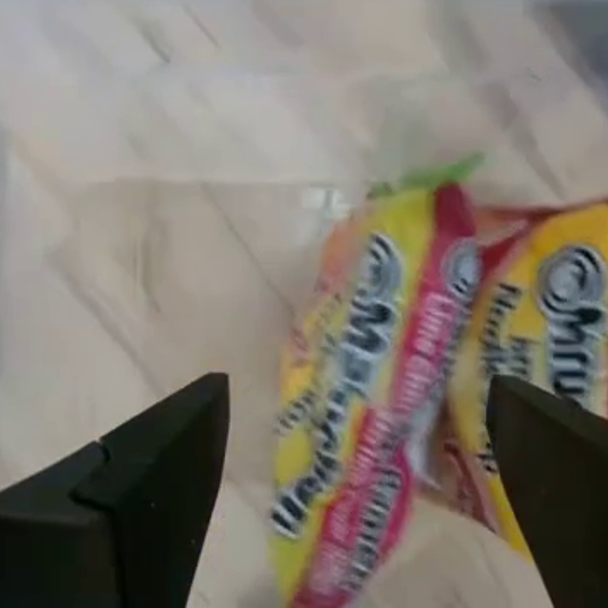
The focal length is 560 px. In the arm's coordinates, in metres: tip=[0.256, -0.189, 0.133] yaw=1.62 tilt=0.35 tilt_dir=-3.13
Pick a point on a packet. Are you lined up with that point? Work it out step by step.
Packet: pixel (576, 327)
Spot straight below the gripper: (339, 360)
Offset right in the image ~ 0.071 m
Offset up in the image ~ 0.011 m
Image right, in the arm's axes = (cos(yaw), sin(yaw)) = (cos(1.62), sin(1.62)) = (-0.049, 0.999)
Image up, in the arm's axes = (-sin(yaw), cos(yaw)) = (-0.999, -0.049)
Move = offset right * image right + offset up * image up = 0.071 * (-0.049, 0.999) + 0.011 * (-0.999, -0.049) = (-0.014, 0.070) m
New position = tip + move = (0.256, -0.189) + (-0.014, 0.070) = (0.242, -0.119) m
Distance to move = sqrt((-0.014)**2 + 0.070**2) = 0.071 m
Lined up (within 0.02 m)? 0.071 >= 0.02, so no
